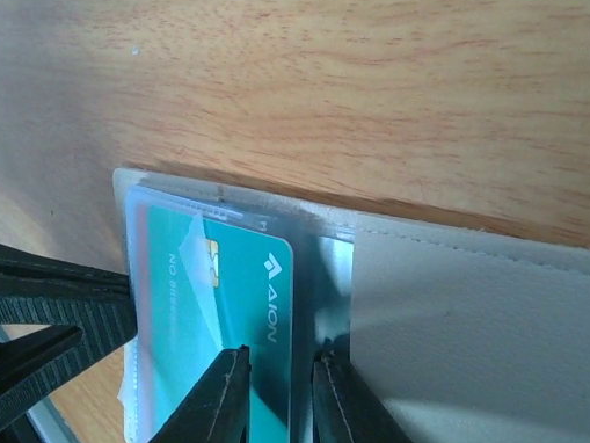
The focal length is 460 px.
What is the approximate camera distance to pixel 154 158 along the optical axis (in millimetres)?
136

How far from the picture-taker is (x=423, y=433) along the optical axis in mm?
83

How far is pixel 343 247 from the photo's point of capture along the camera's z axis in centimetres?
8.8

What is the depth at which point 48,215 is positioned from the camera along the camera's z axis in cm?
21.6

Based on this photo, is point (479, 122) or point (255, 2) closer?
point (479, 122)

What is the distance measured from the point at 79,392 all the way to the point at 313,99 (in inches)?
8.34

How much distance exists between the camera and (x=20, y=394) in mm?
129

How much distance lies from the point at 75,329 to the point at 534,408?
4.82 inches

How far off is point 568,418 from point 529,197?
3.2 centimetres

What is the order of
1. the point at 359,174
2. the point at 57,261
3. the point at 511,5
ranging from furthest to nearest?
1. the point at 57,261
2. the point at 359,174
3. the point at 511,5

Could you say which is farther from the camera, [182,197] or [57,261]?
[57,261]

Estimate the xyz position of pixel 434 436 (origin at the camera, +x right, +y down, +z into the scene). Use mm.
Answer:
(25, 38, 82)

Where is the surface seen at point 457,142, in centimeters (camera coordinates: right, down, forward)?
(2.5, -1.2, 7.2)

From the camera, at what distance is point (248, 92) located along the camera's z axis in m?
0.102

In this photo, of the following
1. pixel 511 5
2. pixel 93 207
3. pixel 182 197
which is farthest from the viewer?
pixel 93 207

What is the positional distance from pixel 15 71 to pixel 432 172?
0.731 feet

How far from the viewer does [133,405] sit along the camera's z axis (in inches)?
6.02

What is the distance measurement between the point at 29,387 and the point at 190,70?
102 mm

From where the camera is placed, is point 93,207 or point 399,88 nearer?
point 399,88

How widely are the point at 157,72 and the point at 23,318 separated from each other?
7.8 cm

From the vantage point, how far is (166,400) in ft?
0.442

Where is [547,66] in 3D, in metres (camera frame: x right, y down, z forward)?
(0.034, -0.021, 0.061)

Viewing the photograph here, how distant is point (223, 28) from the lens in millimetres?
105
